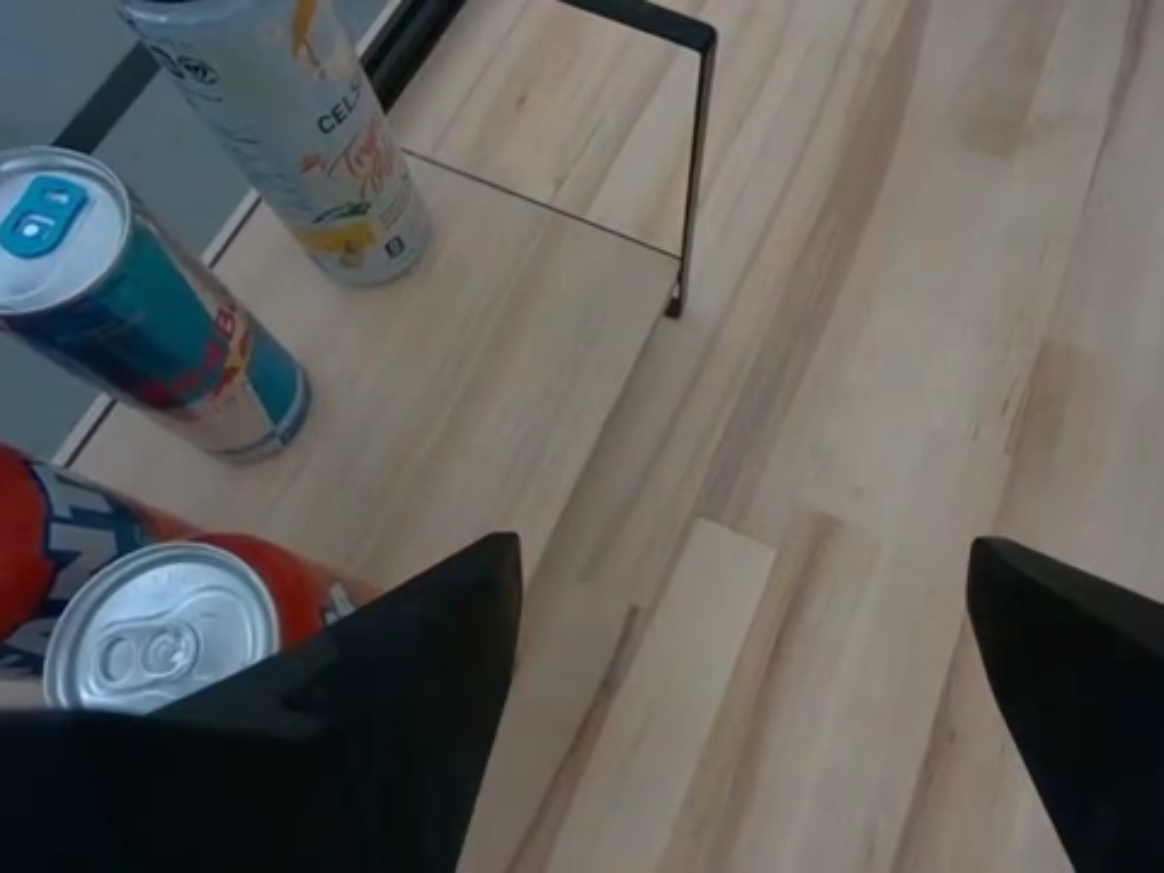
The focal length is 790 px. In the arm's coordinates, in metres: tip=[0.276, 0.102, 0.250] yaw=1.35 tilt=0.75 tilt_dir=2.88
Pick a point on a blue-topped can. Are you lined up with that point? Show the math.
Blue-topped can: pixel (49, 255)
Spot straight below the gripper: (697, 715)
Error right in the image ≈ -0.181 m
Error up in the image ≈ 0.103 m
Image right, in the arm's axes = (cos(yaw), sin(yaw)) = (cos(1.35), sin(1.35)) = (0.219, 0.976)
Image up, in the arm's axes = (-sin(yaw), cos(yaw)) = (-0.976, 0.219)
Move = error right × image right + error up × image up = -0.181 × (0.219, 0.976) + 0.103 × (-0.976, 0.219) = (-0.140, -0.154) m
Target = tip + move = (0.276, 0.102) + (-0.140, -0.154) = (0.136, -0.052) m
Length of the move = √((-0.140)² + (-0.154)²) = 0.208 m
Lined up (within 0.02 m)? 0.208 ≥ 0.02, so no
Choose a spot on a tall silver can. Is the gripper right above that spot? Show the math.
Tall silver can: pixel (260, 61)
Spot straight below the gripper: (697, 715)
Error right in the image ≈ -0.138 m
Error up in the image ≈ 0.172 m
Image right, in the arm's axes = (cos(yaw), sin(yaw)) = (cos(1.35), sin(1.35)) = (0.219, 0.976)
Image up, in the arm's axes = (-sin(yaw), cos(yaw)) = (-0.976, 0.219)
Move = error right × image right + error up × image up = -0.138 × (0.219, 0.976) + 0.172 × (-0.976, 0.219) = (-0.198, -0.097) m
Target = tip + move = (0.276, 0.102) + (-0.198, -0.097) = (0.078, 0.005) m
Length of the move = √((-0.198)² + (-0.097)²) = 0.220 m
Lined up (within 0.02 m)? 0.220 ≥ 0.02, so no
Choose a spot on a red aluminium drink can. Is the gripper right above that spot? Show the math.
Red aluminium drink can: pixel (217, 597)
Spot straight below the gripper: (697, 715)
Error right in the image ≈ -0.127 m
Error up in the image ≈ 0.016 m
Image right, in the arm's axes = (cos(yaw), sin(yaw)) = (cos(1.35), sin(1.35)) = (0.219, 0.976)
Image up, in the arm's axes = (-sin(yaw), cos(yaw)) = (-0.976, 0.219)
Move = error right × image right + error up × image up = -0.127 × (0.219, 0.976) + 0.016 × (-0.976, 0.219) = (-0.043, -0.120) m
Target = tip + move = (0.276, 0.102) + (-0.043, -0.120) = (0.233, -0.018) m
Length of the move = √((-0.043)² + (-0.120)²) = 0.127 m
Lined up (within 0.02 m)? 0.127 ≥ 0.02, so no
